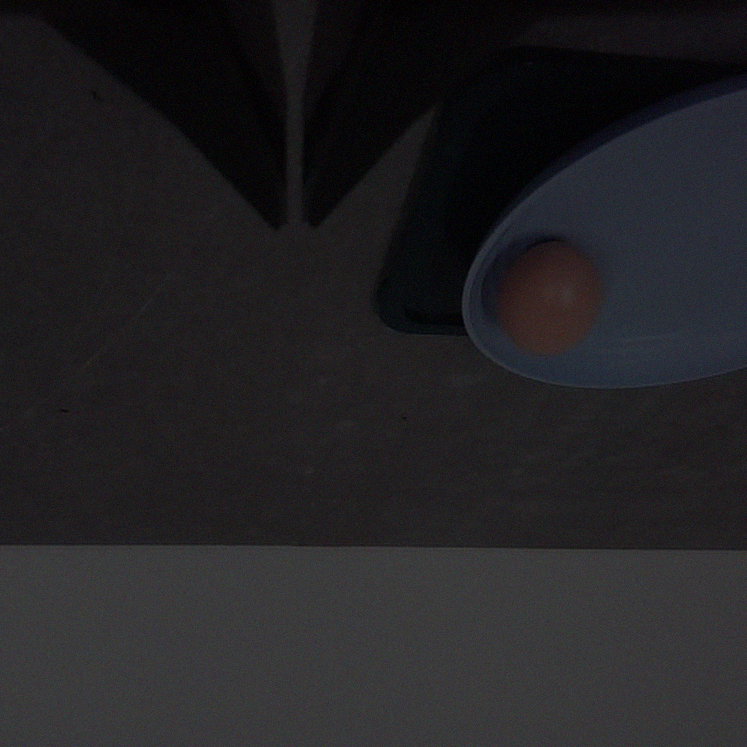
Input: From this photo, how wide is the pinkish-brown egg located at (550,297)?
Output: Around 45 millimeters, I'd say.
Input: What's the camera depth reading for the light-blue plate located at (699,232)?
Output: Looks like 311 millimeters.
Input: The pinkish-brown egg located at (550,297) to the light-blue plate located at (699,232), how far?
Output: I get 80 millimeters.
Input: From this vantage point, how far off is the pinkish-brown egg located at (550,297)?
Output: It's 293 millimeters away.
